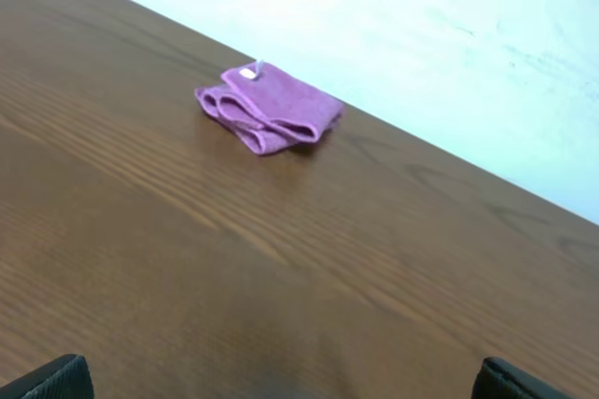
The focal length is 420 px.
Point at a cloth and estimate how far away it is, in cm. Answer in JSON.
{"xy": [277, 110], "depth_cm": 43.0}
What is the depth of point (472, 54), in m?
0.527
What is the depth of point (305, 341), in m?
0.283
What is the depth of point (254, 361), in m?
0.261
